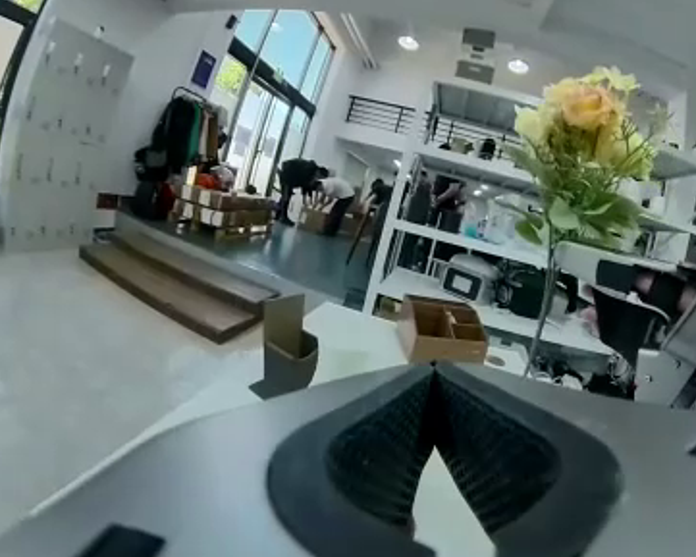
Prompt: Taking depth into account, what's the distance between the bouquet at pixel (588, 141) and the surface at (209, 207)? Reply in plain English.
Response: Somewhere around 10.6 ft.

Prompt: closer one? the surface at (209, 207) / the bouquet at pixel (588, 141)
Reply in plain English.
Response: Looks like the bouquet at pixel (588, 141).

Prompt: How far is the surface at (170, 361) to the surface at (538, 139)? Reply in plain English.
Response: About 6.5 ft.

